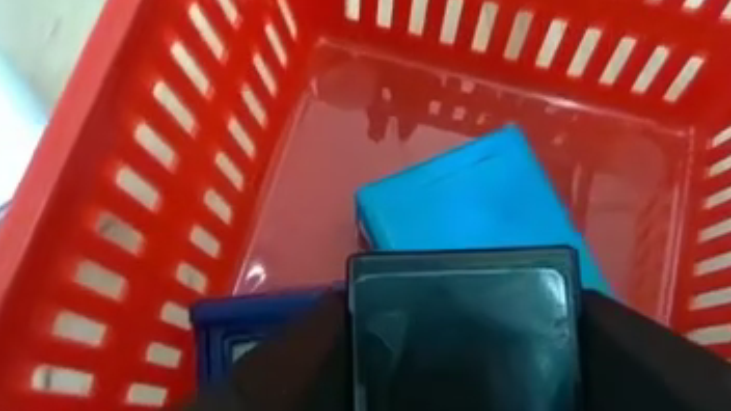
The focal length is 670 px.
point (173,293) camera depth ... 12 centimeters.
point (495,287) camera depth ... 9 centimeters.
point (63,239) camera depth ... 9 centimeters.
